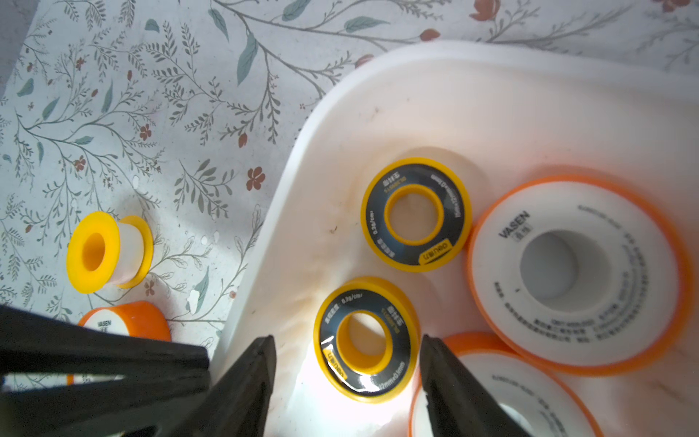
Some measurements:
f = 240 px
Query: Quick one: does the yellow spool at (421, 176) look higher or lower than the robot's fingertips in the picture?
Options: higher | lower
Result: higher
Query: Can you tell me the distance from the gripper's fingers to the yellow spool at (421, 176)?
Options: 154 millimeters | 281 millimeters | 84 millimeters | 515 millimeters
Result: 84 millimeters
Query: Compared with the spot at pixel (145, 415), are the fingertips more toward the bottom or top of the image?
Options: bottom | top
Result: top
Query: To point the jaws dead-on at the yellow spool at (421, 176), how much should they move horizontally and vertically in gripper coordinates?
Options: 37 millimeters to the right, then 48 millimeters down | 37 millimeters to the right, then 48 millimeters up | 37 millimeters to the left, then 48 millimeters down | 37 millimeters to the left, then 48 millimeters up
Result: 37 millimeters to the right, then 48 millimeters up
